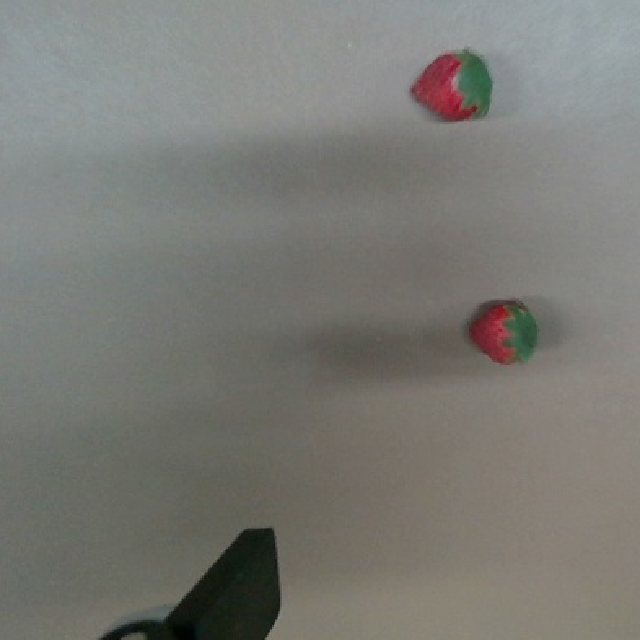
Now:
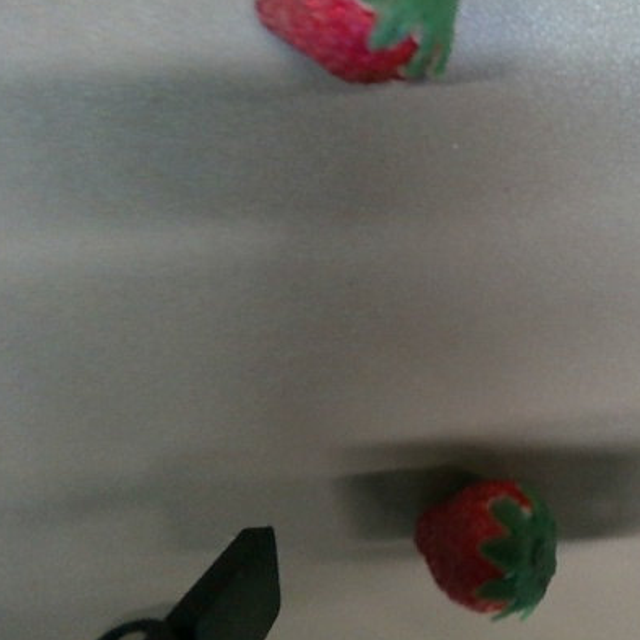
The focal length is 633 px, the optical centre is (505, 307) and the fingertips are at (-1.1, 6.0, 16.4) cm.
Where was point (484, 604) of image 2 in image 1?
[503, 350]
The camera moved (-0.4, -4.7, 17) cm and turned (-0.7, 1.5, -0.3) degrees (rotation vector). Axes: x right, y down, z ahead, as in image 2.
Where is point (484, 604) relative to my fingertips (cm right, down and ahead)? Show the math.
Match in image 1: (503, 350)
Lens distortion: small
With the camera's turn undone = (503, 350) rotated by (0.7, -1.5, 0.3) degrees = (486, 342)
Disparity in y = 342 − 604 = -262 px
Pixels from centre = 342 − 307 = 35 px
Depth = (focal length × move down − pixels from centre × move ahead) ÷ disparity = (633 × (-4.7) − 35 × 17) ÷ (-262) = (-2975.1 − 595) ÷ (-262) = -3570.1 ÷ (-262) = 13.6 cm
Right of the camera = (x − centre x) × depth ÷ focal length = (484 − 505) × 13.6 ÷ 633 = -0.5 cm
Down from the camera = (y − centre y) × depth ÷ focal length = (604 − 307) × 13.6 ÷ 633 = 6.4 cm
From the fingertips = (right, down, depth) − fingertips = (-0.5, 6.4, 13.6) − (-1.1, 6.0, 16.4) = (0.6, 0.4, -2.8) cm
Between the fingers? maybe
